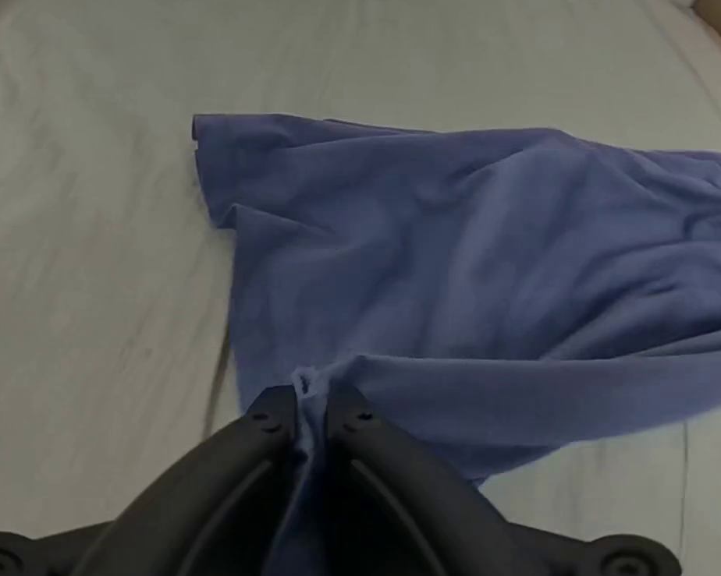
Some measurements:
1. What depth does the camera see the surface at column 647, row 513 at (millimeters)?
Around 193mm.
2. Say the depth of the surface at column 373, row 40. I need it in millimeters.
It's about 353mm away.
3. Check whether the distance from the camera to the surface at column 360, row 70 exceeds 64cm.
no
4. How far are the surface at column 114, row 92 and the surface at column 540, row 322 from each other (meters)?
The distance is about 0.322m.
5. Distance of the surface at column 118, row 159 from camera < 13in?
yes
